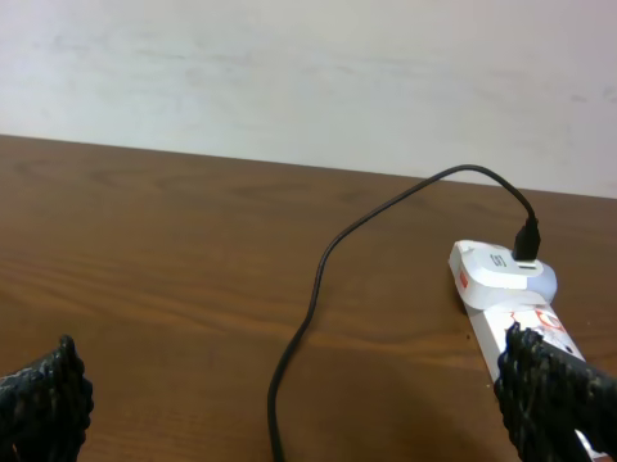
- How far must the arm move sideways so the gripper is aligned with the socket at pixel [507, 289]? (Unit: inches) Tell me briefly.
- For the socket at pixel [507, 289]: 6.6 in to the right.
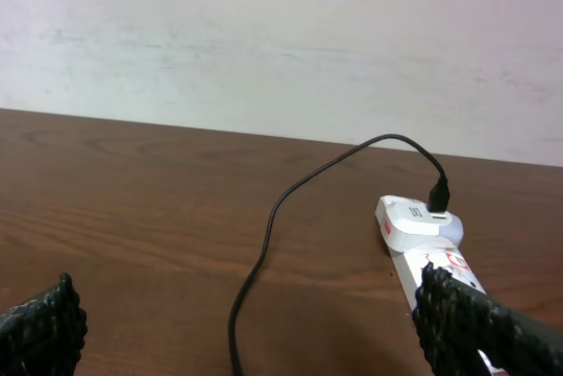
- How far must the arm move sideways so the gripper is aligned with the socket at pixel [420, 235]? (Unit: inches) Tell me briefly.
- For the socket at pixel [420, 235]: 6.5 in to the right.
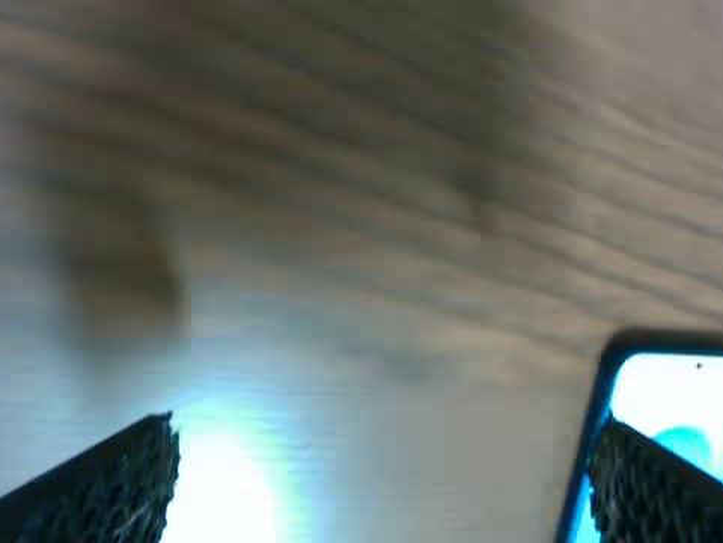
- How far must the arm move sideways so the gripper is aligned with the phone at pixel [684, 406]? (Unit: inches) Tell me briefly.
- For the phone at pixel [684, 406]: 4.1 in to the right.
